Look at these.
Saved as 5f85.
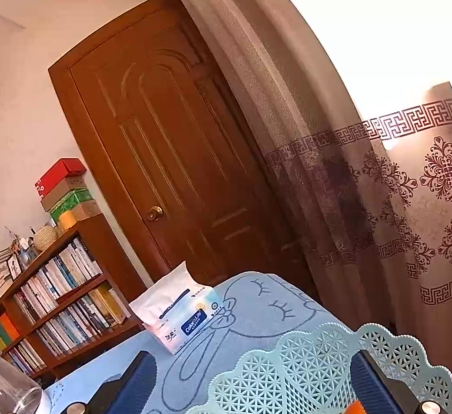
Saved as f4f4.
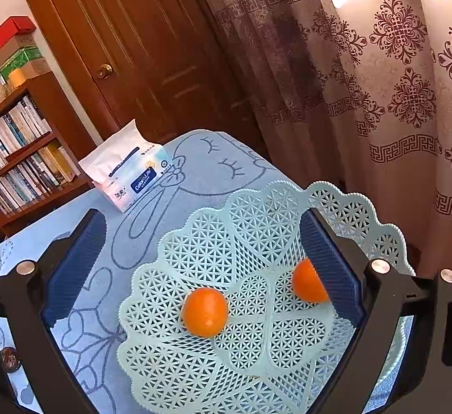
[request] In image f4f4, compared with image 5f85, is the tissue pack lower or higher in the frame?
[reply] higher
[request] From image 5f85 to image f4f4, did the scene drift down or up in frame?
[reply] up
